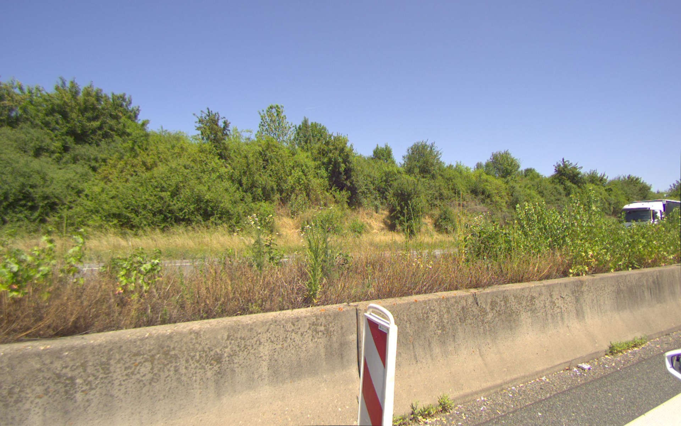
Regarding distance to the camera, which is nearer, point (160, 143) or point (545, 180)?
point (160, 143)

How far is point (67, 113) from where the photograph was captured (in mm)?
22794

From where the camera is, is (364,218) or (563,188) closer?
(364,218)

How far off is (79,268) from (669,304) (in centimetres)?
744

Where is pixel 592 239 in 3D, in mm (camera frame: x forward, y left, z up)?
(4392, -3133, -282)

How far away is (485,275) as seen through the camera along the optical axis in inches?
154

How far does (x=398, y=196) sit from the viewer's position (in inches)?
1199

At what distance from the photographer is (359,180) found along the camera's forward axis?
102 feet

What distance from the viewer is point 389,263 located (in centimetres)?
411

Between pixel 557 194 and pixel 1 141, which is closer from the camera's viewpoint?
pixel 1 141

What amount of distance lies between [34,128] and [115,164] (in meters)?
5.47

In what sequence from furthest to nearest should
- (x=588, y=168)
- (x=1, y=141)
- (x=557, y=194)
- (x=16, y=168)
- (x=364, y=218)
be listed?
(x=588, y=168) > (x=557, y=194) > (x=364, y=218) > (x=1, y=141) > (x=16, y=168)

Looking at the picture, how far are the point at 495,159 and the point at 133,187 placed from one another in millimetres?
45724

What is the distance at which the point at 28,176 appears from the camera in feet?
60.4

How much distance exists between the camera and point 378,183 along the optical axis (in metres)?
33.5

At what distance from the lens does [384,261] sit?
14.1ft

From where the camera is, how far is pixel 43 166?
64.7ft

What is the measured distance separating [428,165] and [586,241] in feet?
113

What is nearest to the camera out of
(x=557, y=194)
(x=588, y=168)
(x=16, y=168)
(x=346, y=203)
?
(x=16, y=168)

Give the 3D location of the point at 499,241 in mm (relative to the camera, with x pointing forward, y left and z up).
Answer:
(4904, -2190, -352)

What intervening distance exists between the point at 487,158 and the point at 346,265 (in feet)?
172

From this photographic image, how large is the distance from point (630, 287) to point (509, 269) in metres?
2.20

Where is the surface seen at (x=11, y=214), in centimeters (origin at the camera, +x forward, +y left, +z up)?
(1805, 1716, 7)
